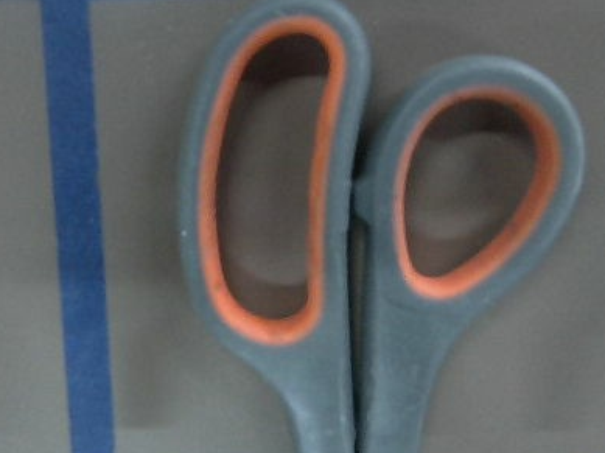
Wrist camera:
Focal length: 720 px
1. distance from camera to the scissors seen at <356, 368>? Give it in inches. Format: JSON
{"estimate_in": 6.1}
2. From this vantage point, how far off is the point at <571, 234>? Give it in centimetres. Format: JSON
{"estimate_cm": 15.6}
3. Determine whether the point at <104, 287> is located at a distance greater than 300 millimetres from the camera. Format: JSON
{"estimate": false}
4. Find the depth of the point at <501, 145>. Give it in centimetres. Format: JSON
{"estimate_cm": 15.1}
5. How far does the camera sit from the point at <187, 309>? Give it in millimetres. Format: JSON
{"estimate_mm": 155}
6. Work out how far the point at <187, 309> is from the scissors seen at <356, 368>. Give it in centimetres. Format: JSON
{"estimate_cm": 3.8}
